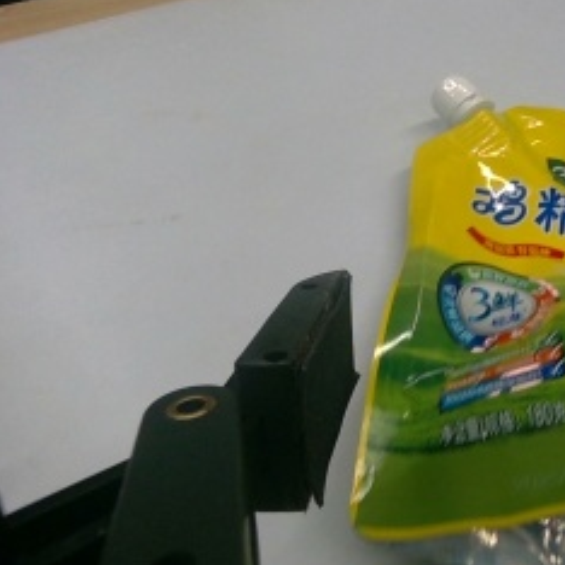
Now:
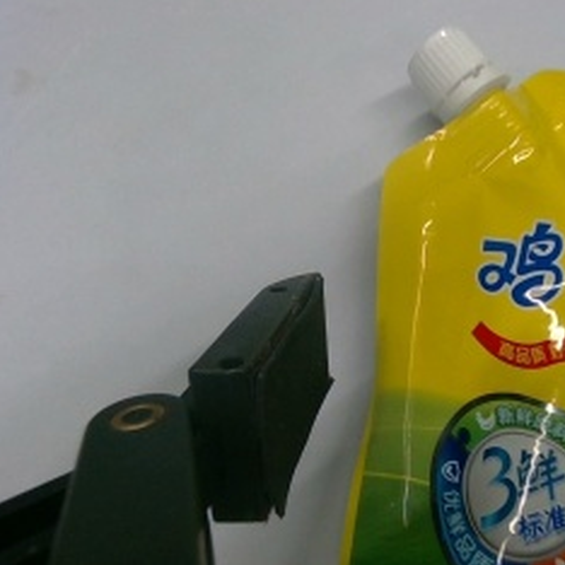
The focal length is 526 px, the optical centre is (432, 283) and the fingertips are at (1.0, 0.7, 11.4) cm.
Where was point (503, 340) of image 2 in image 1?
[486, 239]
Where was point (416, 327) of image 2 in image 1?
[432, 221]
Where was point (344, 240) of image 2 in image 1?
[387, 195]
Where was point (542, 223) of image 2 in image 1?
[513, 180]
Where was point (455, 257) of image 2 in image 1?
[456, 193]
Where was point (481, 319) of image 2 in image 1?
[473, 225]
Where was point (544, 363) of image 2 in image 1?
[513, 254]
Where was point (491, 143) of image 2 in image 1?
[481, 138]
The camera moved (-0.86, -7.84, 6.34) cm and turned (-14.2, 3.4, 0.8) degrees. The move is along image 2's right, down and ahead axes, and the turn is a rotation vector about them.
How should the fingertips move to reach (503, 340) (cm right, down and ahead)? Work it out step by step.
In image 1: (486, 239)
Lens distortion: small
Without the rotation = (486, 239) rotated by (14.2, -3.4, -0.8) degrees = (455, 102)
Shift in y = 102 - 340 = -238 px
Pixels from centre = 102 - 283 = -181 px
Depth = (focal length · move down - pixels from centre · move ahead) / shift = (526 · (-7.84) - (-181) · 6.34) / (-238) = (-4123.84 - (-1147.54)) / (-238) = -2976.3 / (-238) = 12.5 cm
Right of the camera = (x - centre x) · depth / focal length = (503 - 432) · 12.5 / 526 = 1.7 cm
Down from the camera = (y - centre y) · depth / focal length = (340 - 283) · 12.5 / 526 = 1.4 cm
From the fingertips = (right, down, depth) - fingertips = (1.7, 1.4, 12.5) - (1.0, 0.7, 11.4) = (0.7, 0.7, 1.1) cm
Between the fingers? maybe
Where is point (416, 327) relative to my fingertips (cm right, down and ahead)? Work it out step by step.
In image 1: (432, 221)
Lens distortion: small
Without the rotation = (432, 221) rotated by (14.2, -3.4, -0.8) degrees = (398, 82)
Shift in y = 82 - 327 = -245 px
Pixels from centre = 82 - 283 = -201 px
Depth = (focal length · move down - pixels from centre · move ahead) / shift = (526 · (-7.84) - (-201) · 6.34) / (-245) = (-4123.84 - (-1274.34)) / (-245) = -2849.5 / (-245) = 11.6 cm
Right of the camera = (x - centre x) · depth / focal length = (416 - 432) · 11.6 / 526 = -0.4 cm
Down from the camera = (y - centre y) · depth / focal length = (327 - 283) · 11.6 / 526 = 1.0 cm
From the fingertips = (right, down, depth) - fingertips = (-0.4, 1.0, 11.6) - (1.0, 0.7, 11.4) = (-1.4, 0.3, 0.2) cm
Between the fingers? yes
